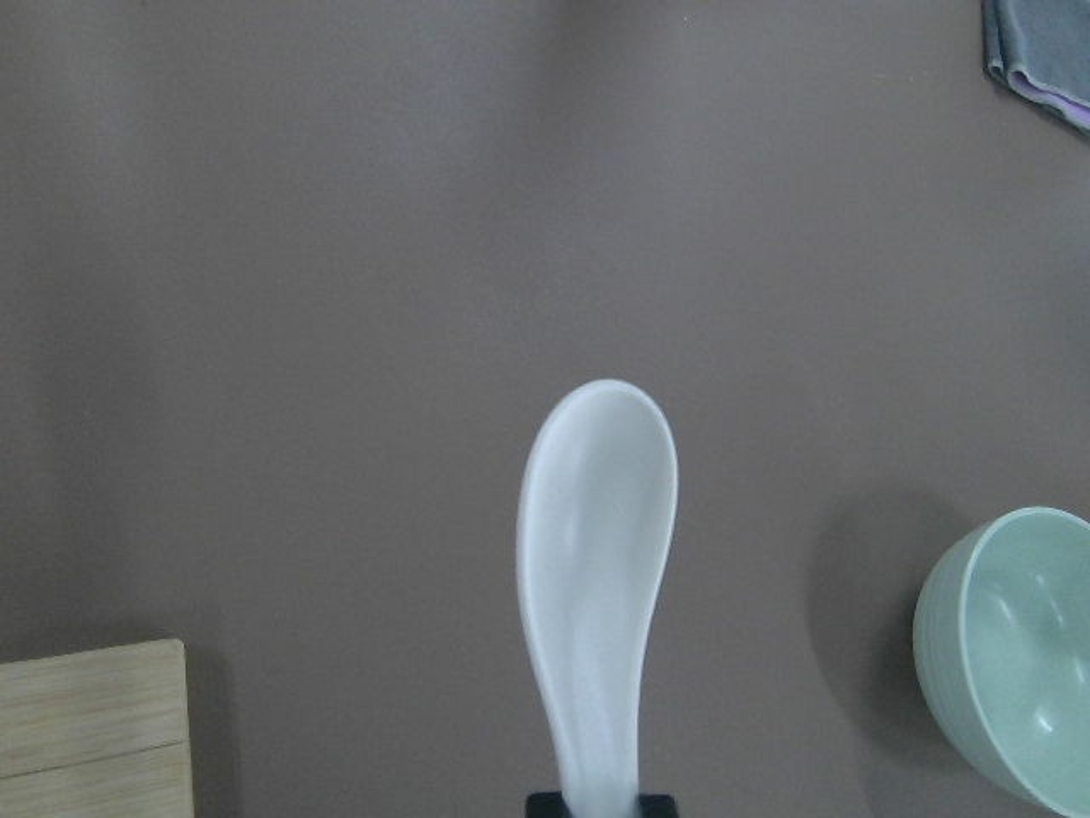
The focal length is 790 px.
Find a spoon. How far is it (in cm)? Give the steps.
Pixel: (600, 481)
Opposite edges: (519, 589), (652, 606)
Size in the image = sqrt((652 - 519)**2 + (606 - 589)**2) = 134 px
True size ~ 2.9 cm
Depth = focal length * true size / size in the image = 790 * 2.9 / 134 = 17.1 cm
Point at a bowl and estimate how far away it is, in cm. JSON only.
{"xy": [1000, 631], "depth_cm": 39.6}
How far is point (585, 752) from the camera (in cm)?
15.0
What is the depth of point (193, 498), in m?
0.294
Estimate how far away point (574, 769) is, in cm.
14.8
